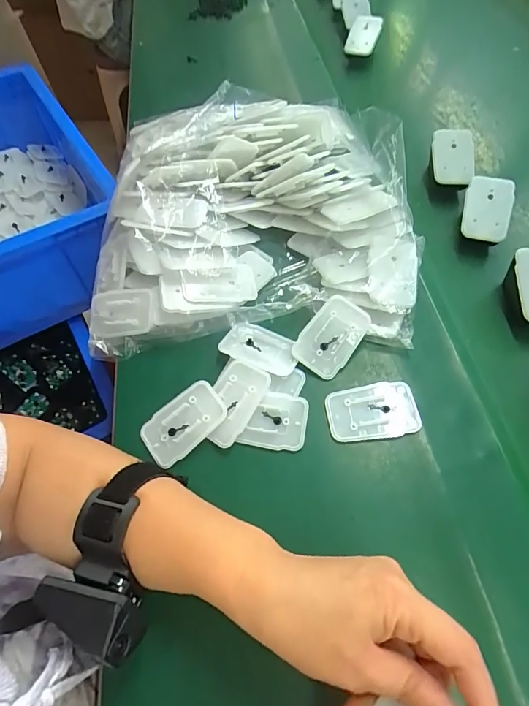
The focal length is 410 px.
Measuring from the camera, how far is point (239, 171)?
1.327 ft

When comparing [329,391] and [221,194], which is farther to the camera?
[221,194]

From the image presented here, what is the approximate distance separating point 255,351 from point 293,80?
0.538 meters

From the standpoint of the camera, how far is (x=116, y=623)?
8.64 inches

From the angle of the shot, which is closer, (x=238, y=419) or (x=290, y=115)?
(x=238, y=419)

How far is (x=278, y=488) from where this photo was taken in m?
0.315

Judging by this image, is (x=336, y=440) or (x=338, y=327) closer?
(x=336, y=440)

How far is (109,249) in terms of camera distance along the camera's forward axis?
0.397 meters

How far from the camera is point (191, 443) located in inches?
12.60

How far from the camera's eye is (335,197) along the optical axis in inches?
15.74

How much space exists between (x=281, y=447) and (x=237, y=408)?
0.046 meters

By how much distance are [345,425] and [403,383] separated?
6.1 cm

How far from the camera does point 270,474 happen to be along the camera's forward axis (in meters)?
0.317

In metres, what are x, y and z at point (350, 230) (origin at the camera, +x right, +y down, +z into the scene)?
(0.079, -0.113, 0.377)

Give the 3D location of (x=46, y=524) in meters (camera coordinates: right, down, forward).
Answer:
(-0.134, 0.106, 0.251)

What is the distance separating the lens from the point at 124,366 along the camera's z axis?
0.377 metres

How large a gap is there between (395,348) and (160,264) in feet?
0.728

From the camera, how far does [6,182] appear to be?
0.565 meters

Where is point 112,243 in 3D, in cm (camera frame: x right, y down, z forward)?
(-14.8, -10.6, 39.7)

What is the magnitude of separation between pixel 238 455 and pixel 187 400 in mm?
61

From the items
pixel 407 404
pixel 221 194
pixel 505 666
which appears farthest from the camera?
pixel 221 194

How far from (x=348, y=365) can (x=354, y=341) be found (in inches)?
0.84

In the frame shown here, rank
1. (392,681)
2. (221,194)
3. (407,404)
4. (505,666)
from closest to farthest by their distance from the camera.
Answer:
(392,681) → (505,666) → (407,404) → (221,194)
